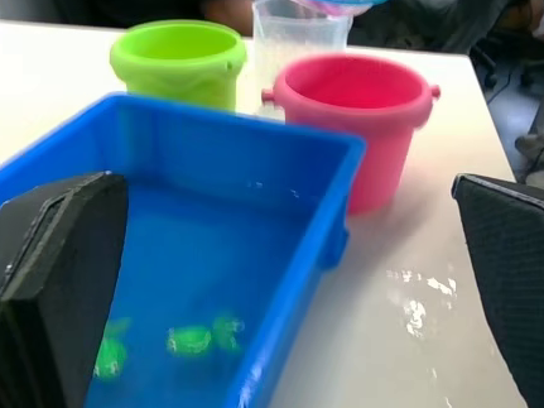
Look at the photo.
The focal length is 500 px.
Q: Ranking the point at x=261, y=382 and the point at x=385, y=387 by distance from the camera, which comes out farther?
A: the point at x=261, y=382
B: the point at x=385, y=387
A: B
Q: Nearer to camera: the point at x=303, y=406, or the point at x=500, y=230?
A: the point at x=500, y=230
B: the point at x=303, y=406
A: A
Q: depth of the point at x=513, y=327
A: 7.9 centimeters
B: 13.4 centimeters
C: 22.6 centimeters
A: A
Q: What depth does the camera see the point at x=505, y=339 at?
A: 11.9 centimeters
B: 8.1 centimeters
A: B
Q: Please tell me the depth of the point at x=371, y=145 as seen from the camera.
A: 21.7 centimeters
B: 32.7 centimeters
A: B
